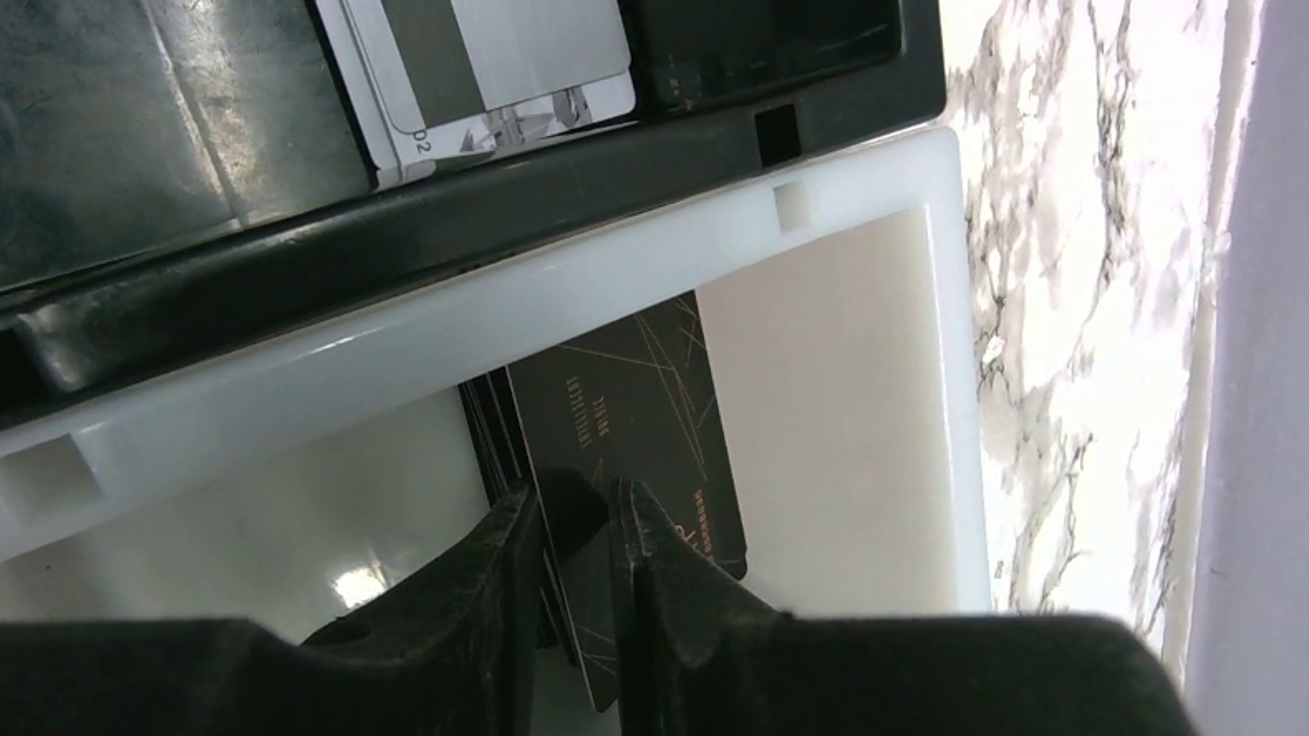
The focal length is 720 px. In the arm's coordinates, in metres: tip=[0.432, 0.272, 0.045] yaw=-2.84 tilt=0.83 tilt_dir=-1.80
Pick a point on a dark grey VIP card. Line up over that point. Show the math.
Dark grey VIP card: at (613, 390)
Where the gripper would land: (570, 486)
Error right in the image: about 0.010 m
Error up in the image: about 0.020 m
Image right, in the arm's axes = (cos(yaw), sin(yaw)) = (cos(-2.84), sin(-2.84)) = (-0.955, -0.297)
Image up, in the arm's axes = (-sin(yaw), cos(yaw)) = (0.297, -0.955)
Move = error right * image right + error up * image up = 0.010 * (-0.955, -0.297) + 0.020 * (0.297, -0.955) = (-0.004, -0.022) m
Goal = tip + move = (0.432, 0.272) + (-0.004, -0.022) = (0.428, 0.250) m
Distance to move = sqrt((-0.004)^2 + (-0.022)^2) = 0.022 m
Lined up already (within 0.02 m)? 0.022 >= 0.02, so no
